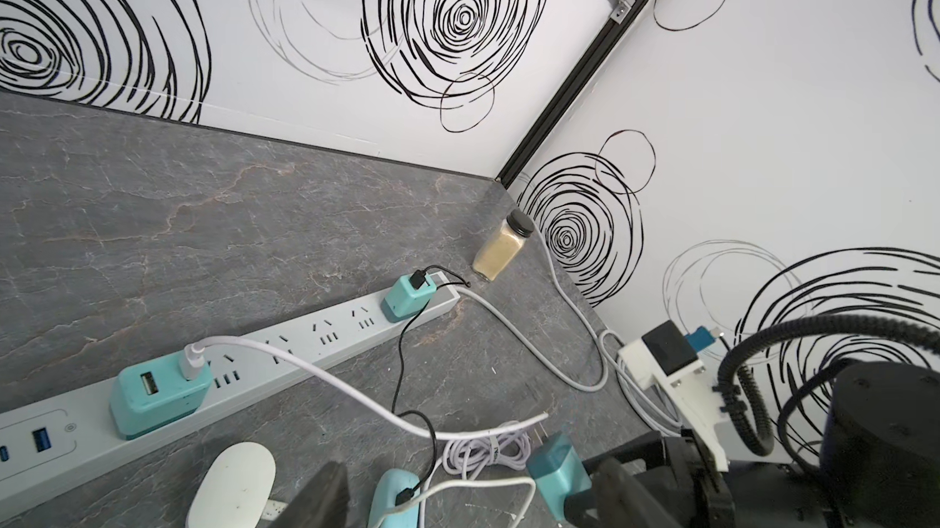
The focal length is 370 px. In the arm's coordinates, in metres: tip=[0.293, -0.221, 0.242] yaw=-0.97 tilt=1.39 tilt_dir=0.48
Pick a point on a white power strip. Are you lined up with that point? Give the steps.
White power strip: at (29, 453)
Where the gripper would land if lowered vertically: below the image
Gap right in the image ≈ -0.139 m
Gap up in the image ≈ 0.048 m
Image right, in the arm's axes = (cos(yaw), sin(yaw)) = (cos(-0.97), sin(-0.97)) = (0.565, -0.825)
Image up, in the arm's axes = (-sin(yaw), cos(yaw)) = (0.825, 0.565)
Move = gap right · image right + gap up · image up = -0.139 · (0.565, -0.825) + 0.048 · (0.825, 0.565) = (-0.039, 0.142) m
Goal = tip + move = (0.293, -0.221) + (-0.039, 0.142) = (0.254, -0.079) m
Distance to move = √((-0.039)² + 0.142²) = 0.147 m
Lined up (within 0.02 m)? 0.147 ≥ 0.02, so no
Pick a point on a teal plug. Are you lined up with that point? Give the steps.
Teal plug: at (155, 396)
Where the gripper would land if lowered vertically: below the image
Gap right in the image ≈ -0.097 m
Gap up in the image ≈ 0.070 m
Image right, in the arm's axes = (cos(yaw), sin(yaw)) = (cos(-0.97), sin(-0.97)) = (0.565, -0.825)
Image up, in the arm's axes = (-sin(yaw), cos(yaw)) = (0.825, 0.565)
Move = gap right · image right + gap up · image up = -0.097 · (0.565, -0.825) + 0.070 · (0.825, 0.565) = (0.003, 0.120) m
Goal = tip + move = (0.293, -0.221) + (0.003, 0.120) = (0.296, -0.101) m
Distance to move = √(0.003² + 0.120²) = 0.120 m
Lined up (within 0.02 m)? 0.120 ≥ 0.02, so no
